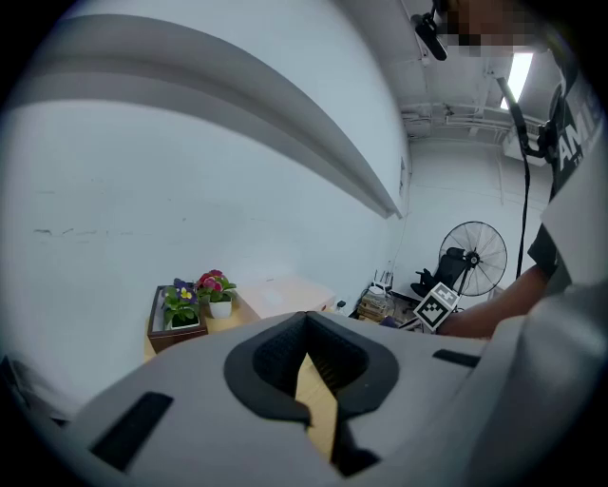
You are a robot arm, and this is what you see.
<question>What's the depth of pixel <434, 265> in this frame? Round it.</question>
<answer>The depth is 192 centimetres.</answer>
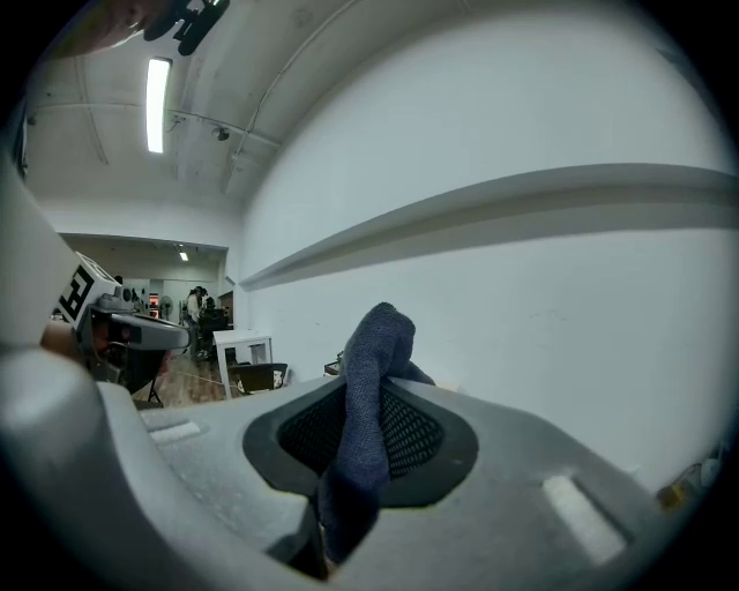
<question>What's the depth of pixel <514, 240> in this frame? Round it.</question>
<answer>The depth is 49 centimetres.</answer>
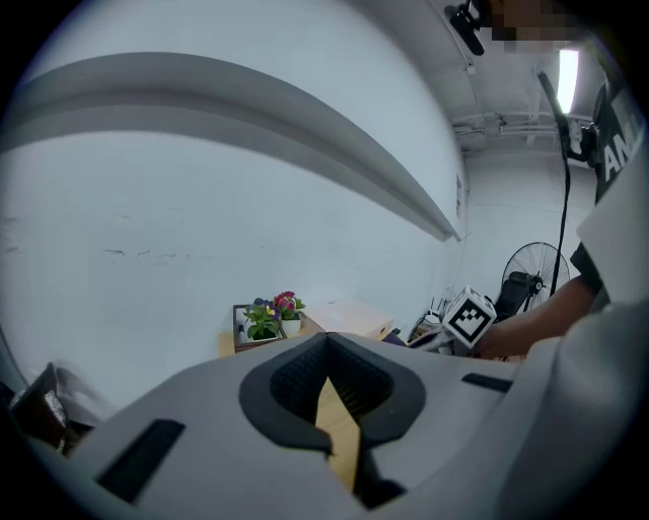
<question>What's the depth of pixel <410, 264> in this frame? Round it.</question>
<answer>The depth is 116 centimetres.</answer>
